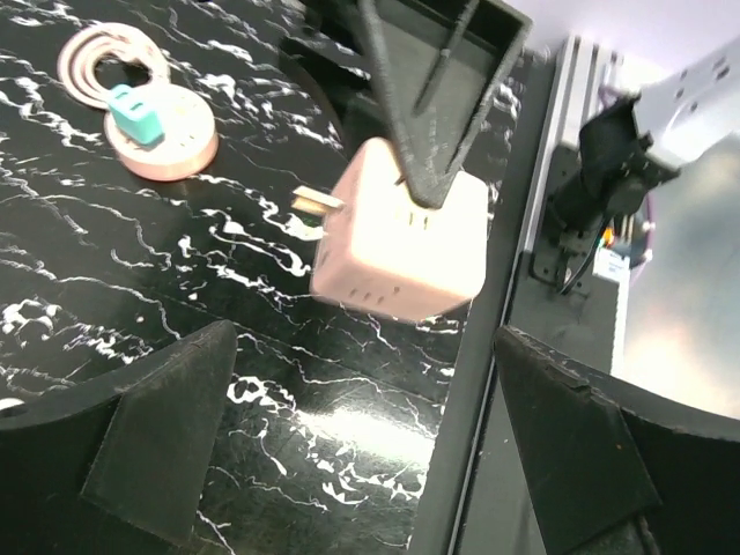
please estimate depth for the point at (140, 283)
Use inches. 16.3
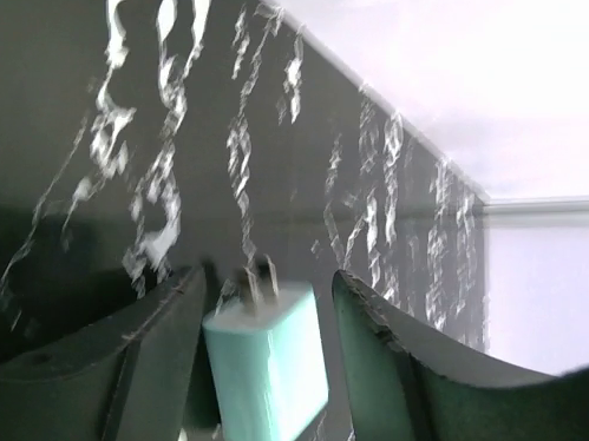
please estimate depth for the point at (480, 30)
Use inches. 8.9
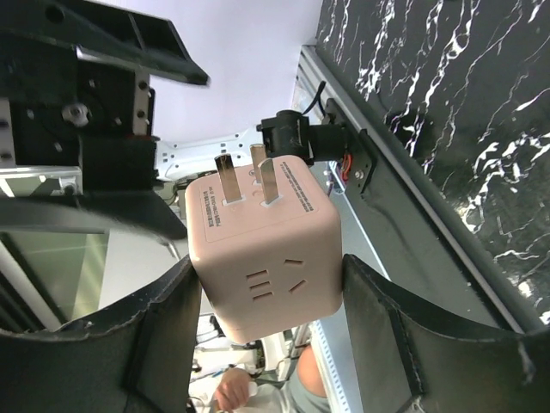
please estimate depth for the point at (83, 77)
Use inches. 8.4
